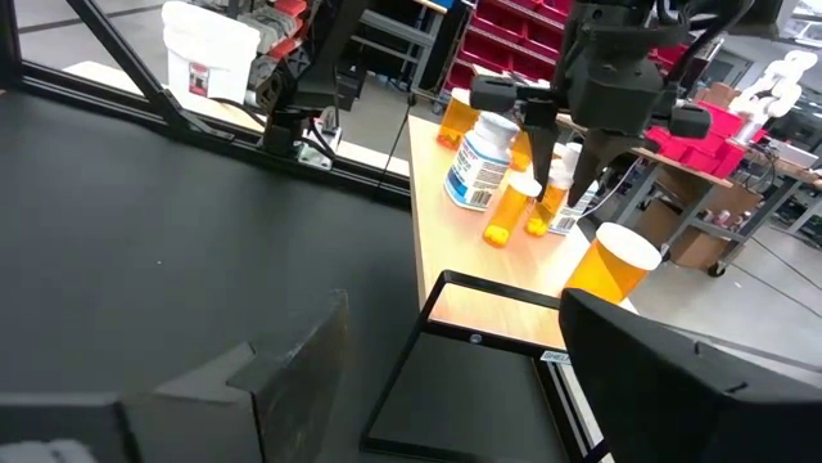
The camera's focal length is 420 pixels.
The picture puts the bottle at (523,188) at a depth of 33.2 cm.
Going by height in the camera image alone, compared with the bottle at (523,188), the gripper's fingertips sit lower.
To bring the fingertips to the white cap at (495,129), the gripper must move 6.3 cm to the right, 1.2 cm up and 28.9 cm forward.
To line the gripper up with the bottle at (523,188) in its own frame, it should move 7.7 cm to the right and 2.8 cm down.
